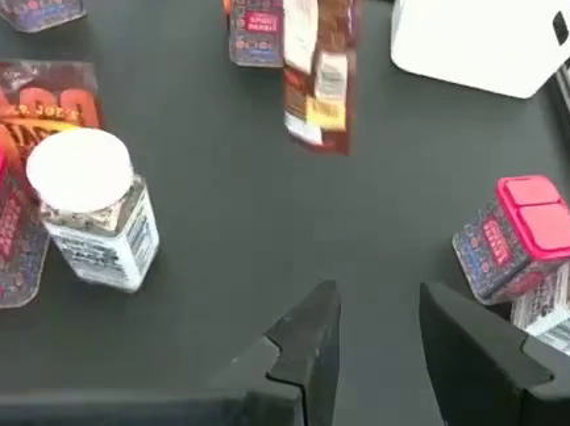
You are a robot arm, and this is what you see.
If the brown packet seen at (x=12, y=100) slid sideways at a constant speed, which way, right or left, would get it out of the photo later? right
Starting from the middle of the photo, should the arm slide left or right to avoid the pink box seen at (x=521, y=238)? left
